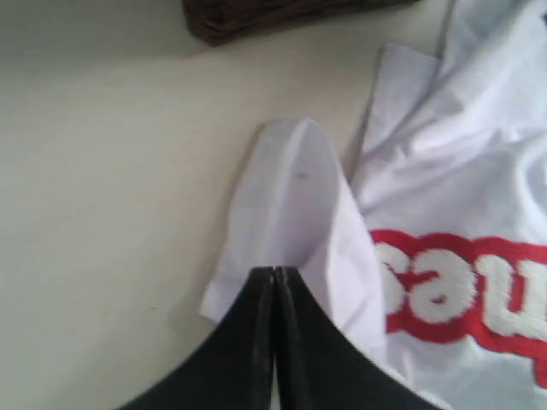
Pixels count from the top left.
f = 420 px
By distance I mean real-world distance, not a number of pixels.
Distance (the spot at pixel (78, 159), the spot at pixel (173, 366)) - 15.9 cm
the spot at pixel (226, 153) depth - 32.4 cm
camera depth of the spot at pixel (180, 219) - 30.6 cm
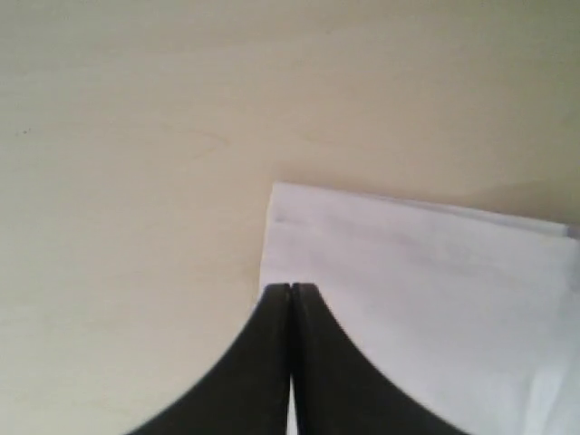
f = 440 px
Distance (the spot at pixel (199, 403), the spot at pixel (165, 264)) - 15.2 cm
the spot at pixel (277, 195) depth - 20.7 cm
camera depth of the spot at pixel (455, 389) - 20.4 cm
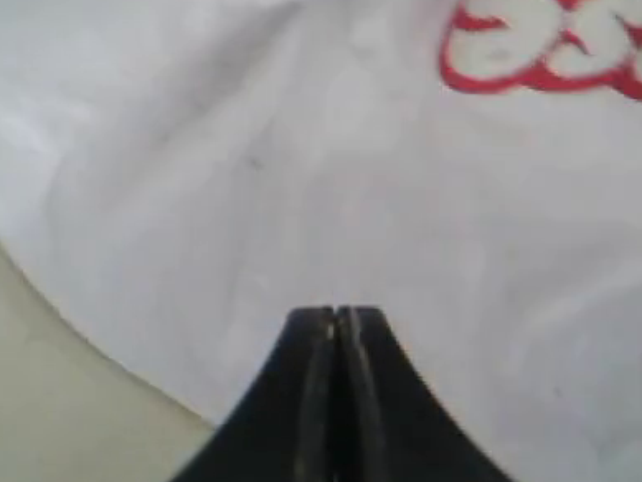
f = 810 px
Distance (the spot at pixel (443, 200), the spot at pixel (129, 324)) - 12.8 cm
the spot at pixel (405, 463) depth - 7.9 cm
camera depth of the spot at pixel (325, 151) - 29.4 cm
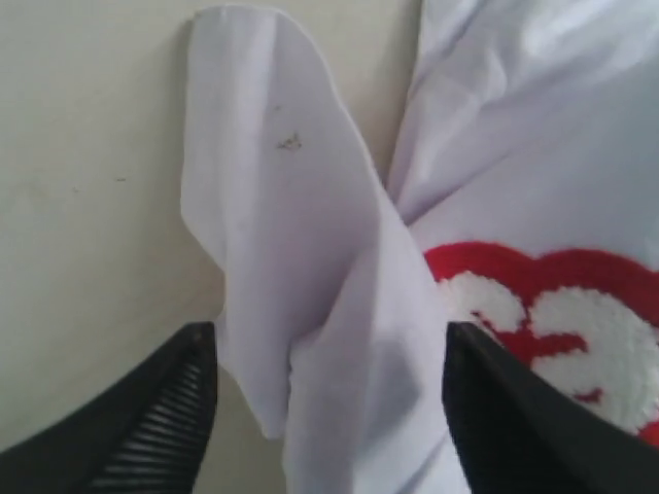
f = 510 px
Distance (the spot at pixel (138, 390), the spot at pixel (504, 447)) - 6.1 cm
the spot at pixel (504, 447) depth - 8.6 cm
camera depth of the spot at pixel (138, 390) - 8.4 cm
